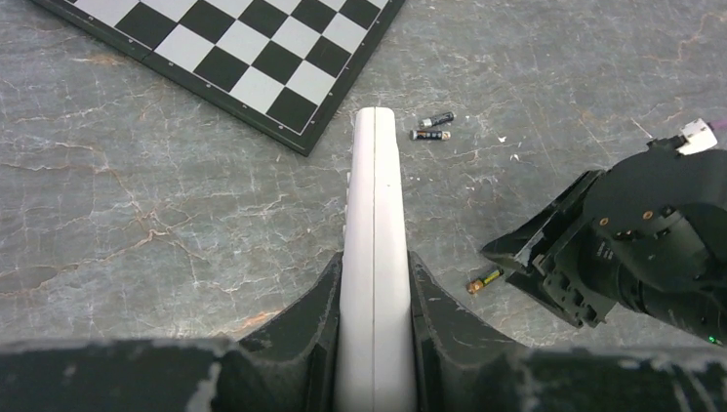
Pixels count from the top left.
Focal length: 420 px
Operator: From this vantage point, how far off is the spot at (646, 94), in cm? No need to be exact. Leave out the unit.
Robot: 55
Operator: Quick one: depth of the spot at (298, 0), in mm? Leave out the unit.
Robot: 421
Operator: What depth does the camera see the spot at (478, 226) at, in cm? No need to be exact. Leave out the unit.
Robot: 42
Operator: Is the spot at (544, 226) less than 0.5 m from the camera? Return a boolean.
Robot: true
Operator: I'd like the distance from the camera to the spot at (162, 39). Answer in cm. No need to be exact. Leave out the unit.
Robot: 37
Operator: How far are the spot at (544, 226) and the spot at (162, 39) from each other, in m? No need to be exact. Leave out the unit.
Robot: 0.36
